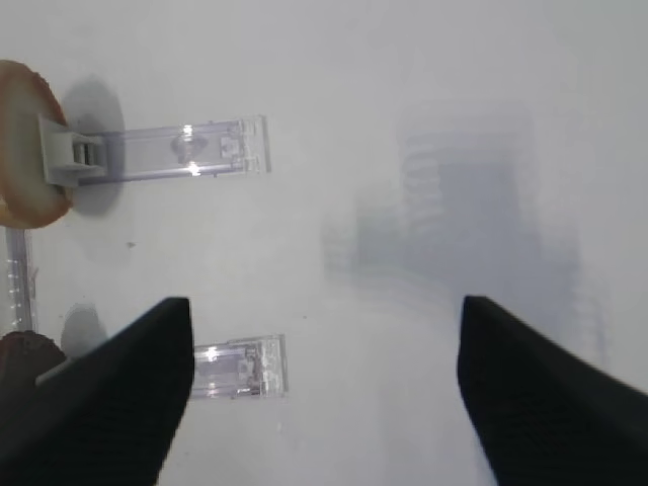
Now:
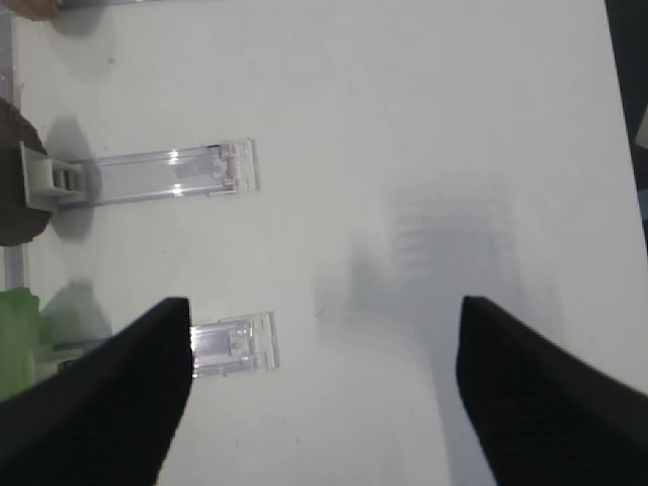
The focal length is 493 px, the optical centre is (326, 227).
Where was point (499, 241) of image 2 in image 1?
hidden
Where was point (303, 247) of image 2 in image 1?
[333, 452]
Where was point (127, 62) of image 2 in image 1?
[148, 250]
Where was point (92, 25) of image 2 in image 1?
[110, 209]
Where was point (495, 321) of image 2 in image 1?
on the gripper
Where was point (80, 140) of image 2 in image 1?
[100, 335]
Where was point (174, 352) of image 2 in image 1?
on the gripper
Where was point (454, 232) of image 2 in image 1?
hidden
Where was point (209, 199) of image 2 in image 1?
[234, 400]
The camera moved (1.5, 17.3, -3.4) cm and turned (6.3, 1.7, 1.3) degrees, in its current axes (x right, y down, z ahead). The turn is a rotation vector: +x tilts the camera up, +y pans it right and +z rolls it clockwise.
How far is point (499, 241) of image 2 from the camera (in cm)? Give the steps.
In image 1: hidden, so can't triangulate
Depth by eye ≈ 35.4 cm
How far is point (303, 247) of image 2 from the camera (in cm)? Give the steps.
In image 1: (333, 452)
Lens distortion: small
With the camera's turn undone = (333, 452) rotated by (-6.3, -1.7, -1.3) degrees = (324, 521)
Parallax in y = 521 − 247 = 274 px
Pixels from centre = 521 − 227 = 294 px
Depth = (focal length × move down − pixels from centre × move ahead) ÷ parallax = (493 × 17.3 − 294 × (-3.4)) ÷ 274 = (8528.9 − (-999.6)) ÷ 274 = 9528.5 ÷ 274 = 34.8 cm
